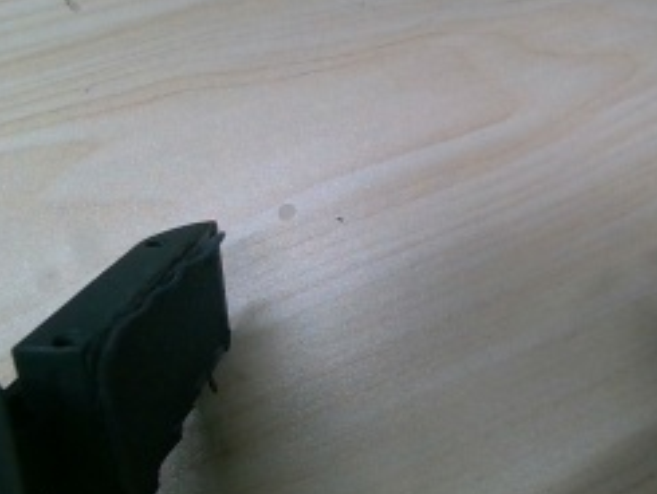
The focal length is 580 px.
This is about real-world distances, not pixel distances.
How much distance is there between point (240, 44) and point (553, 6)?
0.077m

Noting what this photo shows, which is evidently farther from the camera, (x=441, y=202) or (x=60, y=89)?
(x=60, y=89)

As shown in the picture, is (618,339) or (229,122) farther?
(229,122)

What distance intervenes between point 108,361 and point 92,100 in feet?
0.301

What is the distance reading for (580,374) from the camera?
0.323 ft

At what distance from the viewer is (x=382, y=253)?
0.113 metres

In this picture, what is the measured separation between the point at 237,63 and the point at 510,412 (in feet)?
0.320

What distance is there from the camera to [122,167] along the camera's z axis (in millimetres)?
129

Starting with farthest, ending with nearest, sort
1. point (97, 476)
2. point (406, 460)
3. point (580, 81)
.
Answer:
point (580, 81), point (406, 460), point (97, 476)

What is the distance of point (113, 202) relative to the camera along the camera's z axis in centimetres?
12.6

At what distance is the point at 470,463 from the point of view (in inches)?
3.74

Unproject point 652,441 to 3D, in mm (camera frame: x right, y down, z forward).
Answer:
(55, 33, 92)

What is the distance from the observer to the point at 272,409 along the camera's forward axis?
104mm

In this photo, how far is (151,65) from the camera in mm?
141

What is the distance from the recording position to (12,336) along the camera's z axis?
0.115 meters

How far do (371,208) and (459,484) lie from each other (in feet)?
0.177

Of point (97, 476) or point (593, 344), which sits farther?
point (593, 344)

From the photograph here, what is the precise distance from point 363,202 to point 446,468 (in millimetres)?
53

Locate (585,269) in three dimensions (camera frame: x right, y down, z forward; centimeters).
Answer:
(4.9, 0.4, 10.7)

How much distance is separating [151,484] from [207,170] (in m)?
0.070

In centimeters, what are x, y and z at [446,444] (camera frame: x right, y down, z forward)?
(2.0, 3.3, 9.7)

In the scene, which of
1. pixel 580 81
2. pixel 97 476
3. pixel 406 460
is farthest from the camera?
pixel 580 81

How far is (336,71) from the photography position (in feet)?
0.442
